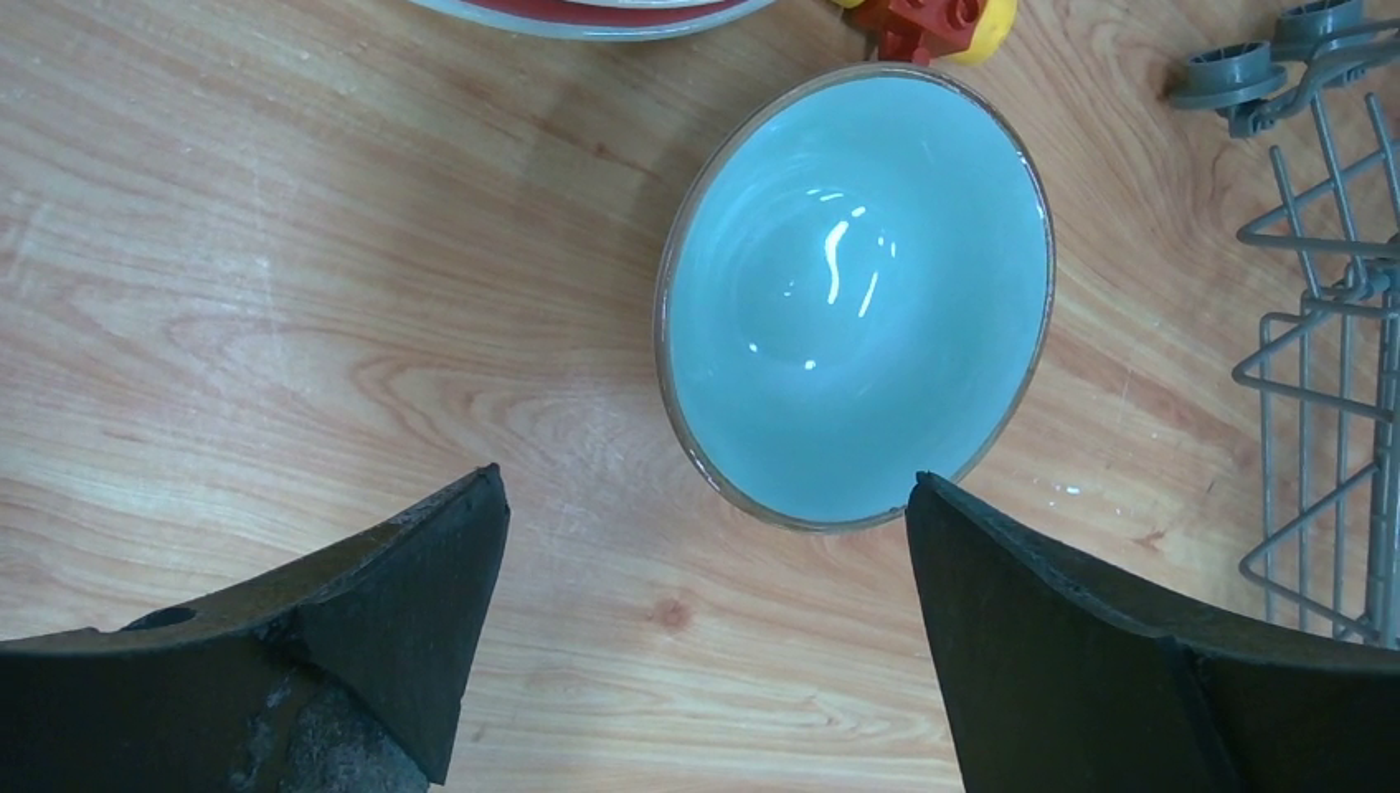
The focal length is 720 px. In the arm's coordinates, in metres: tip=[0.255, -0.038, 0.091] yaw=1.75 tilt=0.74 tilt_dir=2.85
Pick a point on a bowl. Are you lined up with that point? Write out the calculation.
Bowl: pixel (857, 280)
Going straight down, the gripper lands at: (604, 397)
Offset right in the picture ~ 0.070 m
Offset up in the picture ~ 0.038 m
Picture right, in the arm's axes = (cos(yaw), sin(yaw)) = (cos(1.75), sin(1.75)) = (-0.178, 0.984)
Picture up, in the arm's axes = (-sin(yaw), cos(yaw)) = (-0.984, -0.178)
Move = offset right * picture right + offset up * picture up = 0.070 * (-0.178, 0.984) + 0.038 * (-0.984, -0.178) = (-0.050, 0.062) m
Target = tip + move = (0.255, -0.038) + (-0.050, 0.062) = (0.205, 0.024) m
Length of the move = sqrt((-0.050)**2 + 0.062**2) = 0.080 m
Lined up (within 0.02 m)? 0.080 >= 0.02, so no
